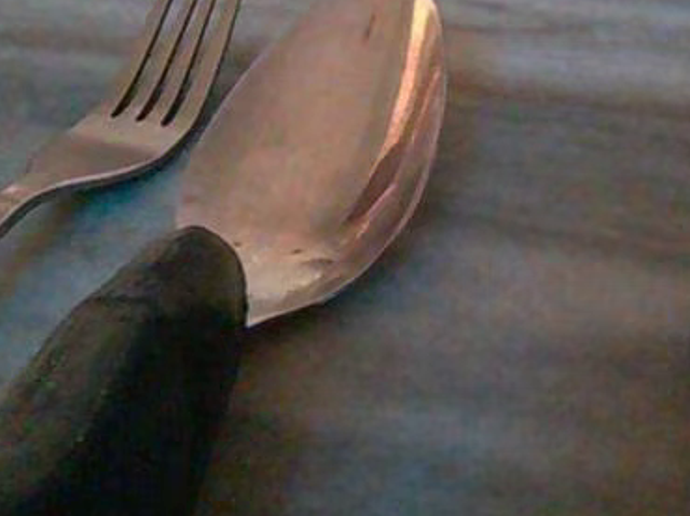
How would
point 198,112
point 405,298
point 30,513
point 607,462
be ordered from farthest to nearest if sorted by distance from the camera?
1. point 198,112
2. point 405,298
3. point 607,462
4. point 30,513

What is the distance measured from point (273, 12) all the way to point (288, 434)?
4.15 inches

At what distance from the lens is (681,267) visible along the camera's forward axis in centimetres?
10.7

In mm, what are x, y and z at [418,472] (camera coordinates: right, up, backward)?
(9, -26, -91)

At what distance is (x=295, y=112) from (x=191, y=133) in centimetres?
2.4

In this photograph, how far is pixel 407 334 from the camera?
0.345ft

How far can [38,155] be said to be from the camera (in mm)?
134

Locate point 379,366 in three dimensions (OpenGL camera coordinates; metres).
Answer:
(0.005, -0.014, -0.102)

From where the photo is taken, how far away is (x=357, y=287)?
0.112 m

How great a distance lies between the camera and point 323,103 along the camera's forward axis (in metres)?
0.124

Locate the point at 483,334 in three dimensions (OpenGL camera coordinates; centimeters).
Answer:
(1.9, -1.0, -10.4)

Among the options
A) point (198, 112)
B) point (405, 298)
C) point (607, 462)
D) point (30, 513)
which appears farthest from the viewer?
point (198, 112)

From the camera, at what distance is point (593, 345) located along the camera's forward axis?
100 mm

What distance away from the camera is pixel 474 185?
124 millimetres

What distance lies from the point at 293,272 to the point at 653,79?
83 millimetres

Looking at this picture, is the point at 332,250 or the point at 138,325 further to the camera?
the point at 332,250

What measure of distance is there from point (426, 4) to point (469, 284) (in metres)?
0.053

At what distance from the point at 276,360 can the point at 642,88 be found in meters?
0.087

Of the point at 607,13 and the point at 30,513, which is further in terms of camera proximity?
the point at 607,13

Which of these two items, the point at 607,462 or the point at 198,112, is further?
the point at 198,112

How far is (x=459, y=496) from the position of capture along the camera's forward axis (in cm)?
8.8

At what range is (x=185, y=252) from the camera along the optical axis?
9.3 centimetres
